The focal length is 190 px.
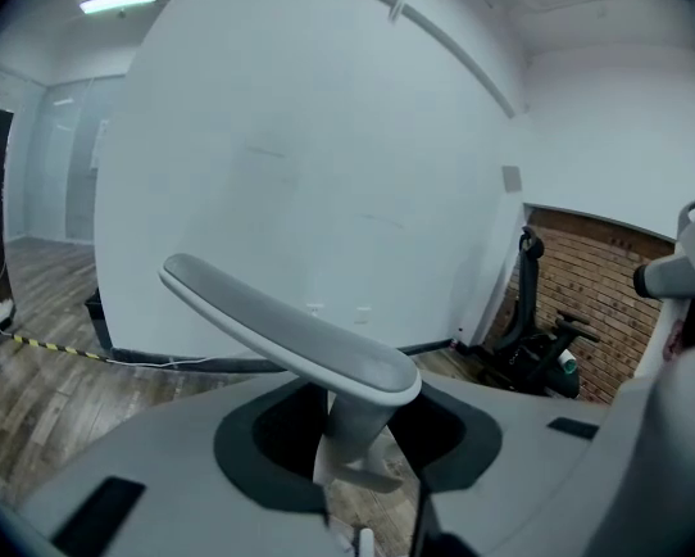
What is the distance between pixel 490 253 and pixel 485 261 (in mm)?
77

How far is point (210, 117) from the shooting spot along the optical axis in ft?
1.625

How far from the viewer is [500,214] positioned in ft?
4.223

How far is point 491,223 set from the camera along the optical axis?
50.90 inches

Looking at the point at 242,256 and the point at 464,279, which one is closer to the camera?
the point at 242,256

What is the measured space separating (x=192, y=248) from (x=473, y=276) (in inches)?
70.82

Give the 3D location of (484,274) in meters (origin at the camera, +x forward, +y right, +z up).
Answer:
(1.404, 1.133, 0.033)

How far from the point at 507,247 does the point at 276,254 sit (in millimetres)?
1635

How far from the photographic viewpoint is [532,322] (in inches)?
32.87

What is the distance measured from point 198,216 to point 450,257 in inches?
55.09

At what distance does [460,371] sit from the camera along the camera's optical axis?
1.301 m

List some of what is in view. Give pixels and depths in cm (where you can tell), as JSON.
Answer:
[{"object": "white wall", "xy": [327, 164], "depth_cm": 73.0}, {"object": "black exercise bike", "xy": [535, 340]}, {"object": "grey handle", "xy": [293, 331]}, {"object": "brick wall", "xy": [604, 285]}, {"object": "wooden floor", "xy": [21, 389]}]

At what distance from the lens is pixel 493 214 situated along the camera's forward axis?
126.9 centimetres

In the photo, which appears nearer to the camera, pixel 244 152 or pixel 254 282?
pixel 244 152

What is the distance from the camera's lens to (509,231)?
4.051ft

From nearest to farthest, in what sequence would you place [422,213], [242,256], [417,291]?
[242,256]
[422,213]
[417,291]

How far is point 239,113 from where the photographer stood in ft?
1.740

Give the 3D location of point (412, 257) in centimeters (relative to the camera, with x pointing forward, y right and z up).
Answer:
(107.2, 37.1, 12.1)
